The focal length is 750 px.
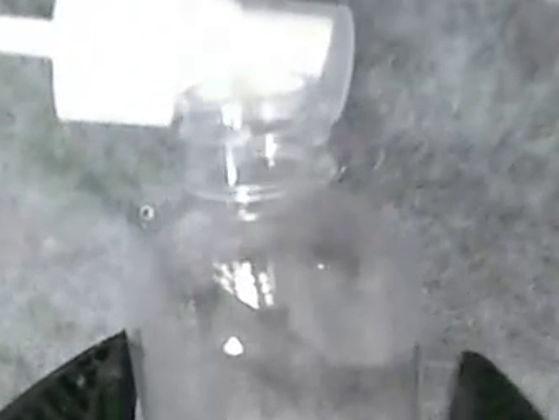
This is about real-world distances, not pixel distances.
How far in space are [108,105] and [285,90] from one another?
0.090ft

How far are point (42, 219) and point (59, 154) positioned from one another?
0.012m

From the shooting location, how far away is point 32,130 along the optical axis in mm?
127

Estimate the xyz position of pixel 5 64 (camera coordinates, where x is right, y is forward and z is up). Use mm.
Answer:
(-46, 123, 24)

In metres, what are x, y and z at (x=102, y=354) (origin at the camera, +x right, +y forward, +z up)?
(-0.029, 0.122, -0.024)

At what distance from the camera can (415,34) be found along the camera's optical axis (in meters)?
0.129

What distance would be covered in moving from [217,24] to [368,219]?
0.045m

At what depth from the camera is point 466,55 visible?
0.131 meters

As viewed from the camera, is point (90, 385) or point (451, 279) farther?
point (451, 279)

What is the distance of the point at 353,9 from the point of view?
12.7 cm

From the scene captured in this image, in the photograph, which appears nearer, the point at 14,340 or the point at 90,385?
the point at 90,385

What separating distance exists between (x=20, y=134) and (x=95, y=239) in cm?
2.2

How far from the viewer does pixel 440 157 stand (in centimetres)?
13.6

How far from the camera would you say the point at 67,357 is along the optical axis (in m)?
0.138

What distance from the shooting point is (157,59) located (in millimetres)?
113

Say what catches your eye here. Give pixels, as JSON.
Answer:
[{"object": "uncapped clear bottle", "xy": [277, 324]}]

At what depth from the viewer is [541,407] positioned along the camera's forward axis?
151 mm
